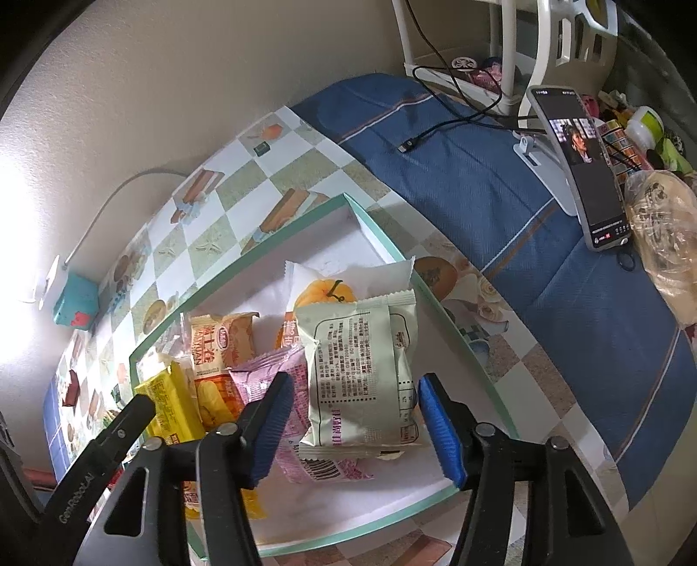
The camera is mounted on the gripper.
closest to lens, the spot at pixel (x=568, y=357) or the spot at pixel (x=279, y=193): the spot at pixel (x=568, y=357)
the blue cloth at (x=501, y=183) depth value: 0.210m
proximity winner the spot at pixel (x=429, y=234) vs the spot at pixel (x=208, y=446): the spot at pixel (x=208, y=446)
which farther the spot at pixel (x=289, y=171) vs the spot at pixel (x=187, y=416): the spot at pixel (x=289, y=171)
